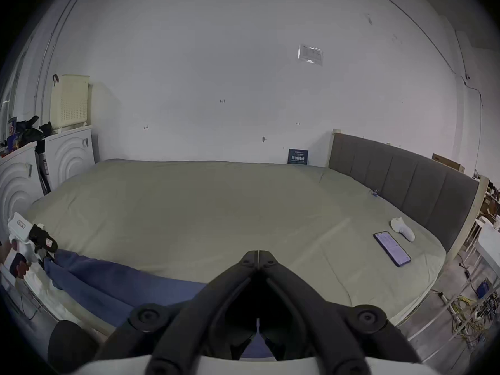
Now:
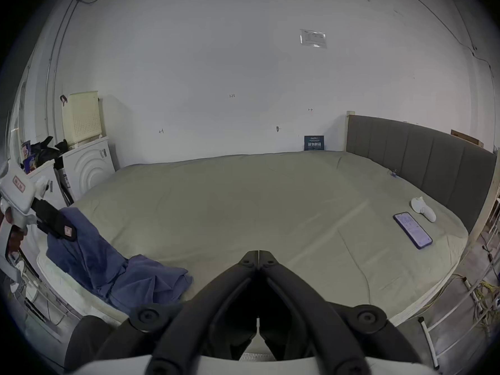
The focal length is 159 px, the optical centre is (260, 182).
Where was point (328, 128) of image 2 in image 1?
[313, 143]
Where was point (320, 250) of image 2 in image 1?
[303, 265]
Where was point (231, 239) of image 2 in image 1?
[214, 250]
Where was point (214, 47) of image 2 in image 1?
[213, 49]
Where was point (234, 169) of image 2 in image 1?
[217, 176]
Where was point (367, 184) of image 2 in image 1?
[348, 202]
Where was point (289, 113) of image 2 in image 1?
[276, 125]
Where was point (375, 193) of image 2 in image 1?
[356, 211]
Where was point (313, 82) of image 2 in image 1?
[304, 97]
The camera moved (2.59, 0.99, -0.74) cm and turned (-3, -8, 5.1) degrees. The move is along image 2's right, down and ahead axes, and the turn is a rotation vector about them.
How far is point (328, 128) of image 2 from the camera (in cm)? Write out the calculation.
Same point in image 1: (313, 143)
Lens distortion: too large to triangulate
Depth ≈ 120.7 cm
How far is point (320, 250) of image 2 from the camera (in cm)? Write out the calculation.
Same point in image 1: (303, 265)
Lens distortion: too large to triangulate
Depth ≈ 34.8 cm
